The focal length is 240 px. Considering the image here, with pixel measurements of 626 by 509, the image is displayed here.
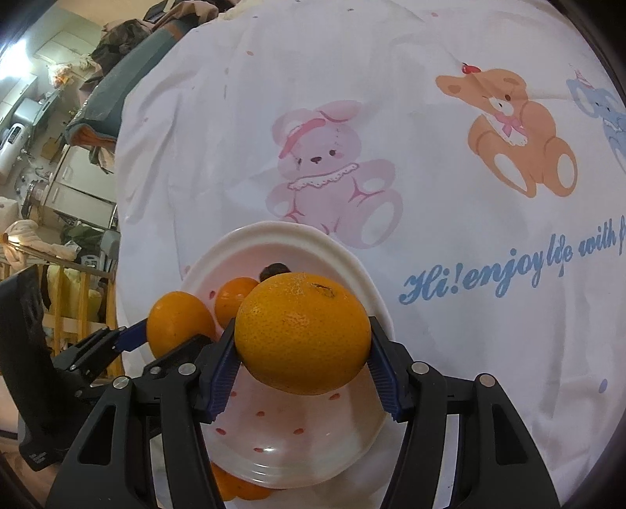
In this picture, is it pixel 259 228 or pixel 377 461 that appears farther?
pixel 259 228

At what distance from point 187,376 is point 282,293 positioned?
0.048 metres

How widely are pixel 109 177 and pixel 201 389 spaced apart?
9.045 ft

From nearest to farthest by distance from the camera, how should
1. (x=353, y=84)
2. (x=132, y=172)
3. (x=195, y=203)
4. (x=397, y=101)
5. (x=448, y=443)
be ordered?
(x=448, y=443) < (x=397, y=101) < (x=353, y=84) < (x=195, y=203) < (x=132, y=172)

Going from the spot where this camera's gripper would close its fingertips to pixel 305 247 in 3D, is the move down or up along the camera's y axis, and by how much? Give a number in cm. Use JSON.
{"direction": "up", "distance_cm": 4.5}

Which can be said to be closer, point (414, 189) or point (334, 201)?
point (414, 189)

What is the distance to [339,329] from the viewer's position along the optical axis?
8.7 centimetres

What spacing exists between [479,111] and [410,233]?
11.6cm

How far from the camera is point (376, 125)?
16.2 centimetres

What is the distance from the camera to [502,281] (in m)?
0.099

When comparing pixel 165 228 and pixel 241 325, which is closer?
pixel 241 325

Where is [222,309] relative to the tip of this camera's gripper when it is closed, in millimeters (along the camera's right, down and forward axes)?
(-58, -3, 31)

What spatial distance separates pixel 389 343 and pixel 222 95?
0.358m

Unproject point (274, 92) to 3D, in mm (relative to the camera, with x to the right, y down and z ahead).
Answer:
(-34, -194, 229)

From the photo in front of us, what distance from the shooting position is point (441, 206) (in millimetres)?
129

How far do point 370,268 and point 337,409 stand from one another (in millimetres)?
95

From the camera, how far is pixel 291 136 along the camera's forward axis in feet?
0.669

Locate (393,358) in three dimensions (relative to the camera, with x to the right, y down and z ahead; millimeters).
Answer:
(33, 36, 79)

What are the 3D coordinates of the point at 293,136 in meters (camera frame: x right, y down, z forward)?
(-0.010, -0.114, 0.202)

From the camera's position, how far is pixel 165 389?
60 mm

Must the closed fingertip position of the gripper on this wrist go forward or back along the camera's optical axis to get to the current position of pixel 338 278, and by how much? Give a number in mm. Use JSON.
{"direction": "forward", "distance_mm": 20}

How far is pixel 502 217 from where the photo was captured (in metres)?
0.104

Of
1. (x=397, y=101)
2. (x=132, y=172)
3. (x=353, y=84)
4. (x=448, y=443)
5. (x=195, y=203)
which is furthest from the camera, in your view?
(x=132, y=172)

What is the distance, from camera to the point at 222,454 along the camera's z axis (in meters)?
0.136

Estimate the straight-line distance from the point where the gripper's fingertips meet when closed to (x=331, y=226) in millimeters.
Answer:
75

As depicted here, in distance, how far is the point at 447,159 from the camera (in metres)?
0.129

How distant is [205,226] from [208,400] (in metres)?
0.192
